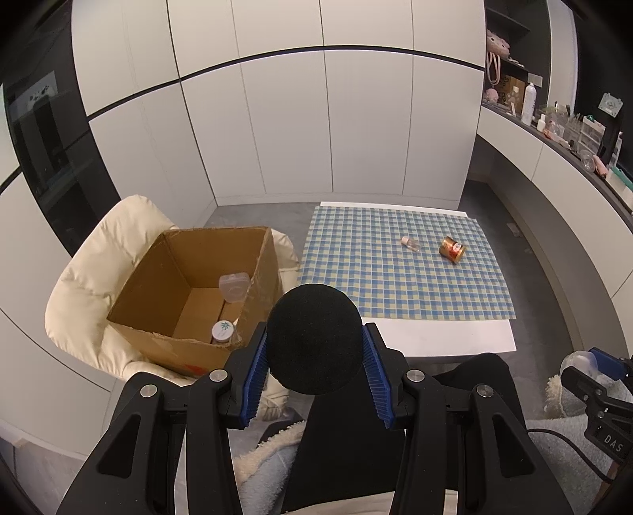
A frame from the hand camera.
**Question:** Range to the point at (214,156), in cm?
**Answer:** 141.5 cm.

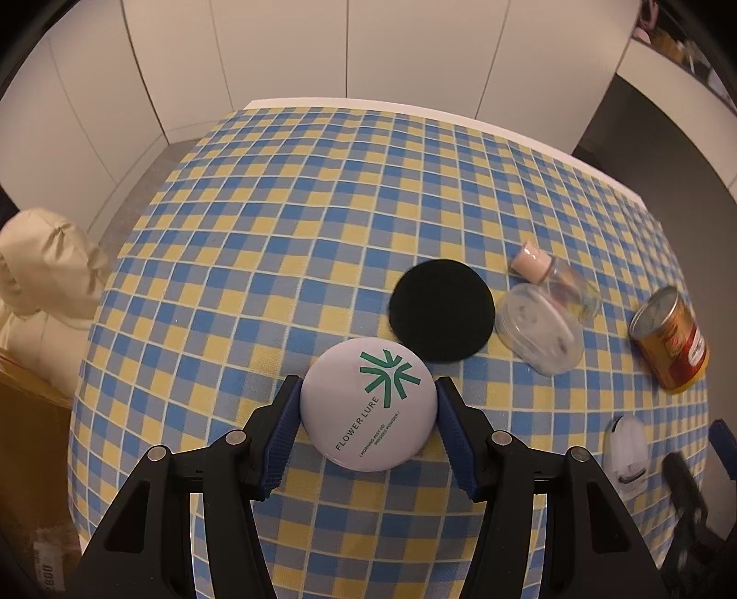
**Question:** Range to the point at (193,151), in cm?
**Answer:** 20.0 cm.

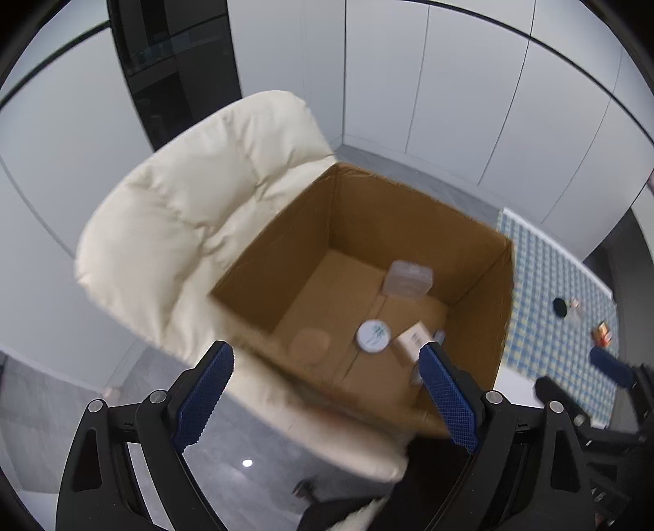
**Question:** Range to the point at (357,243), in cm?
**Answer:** 46.8 cm.

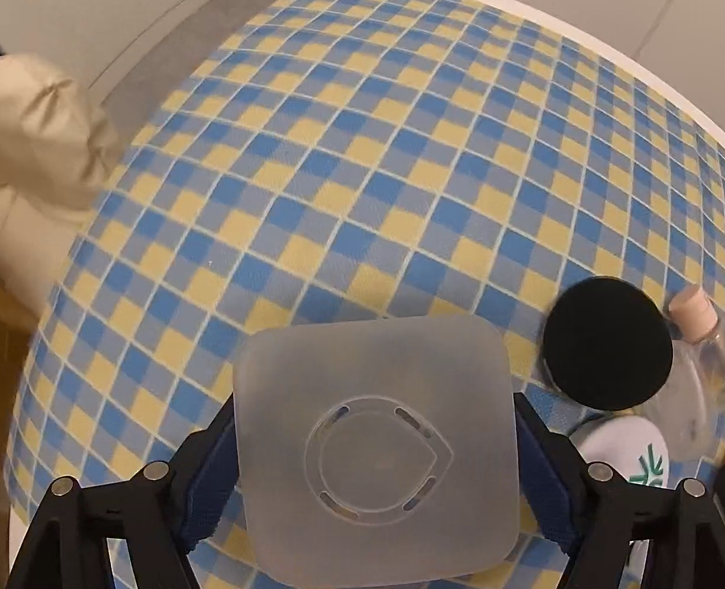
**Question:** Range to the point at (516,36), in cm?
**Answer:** 16.6 cm.

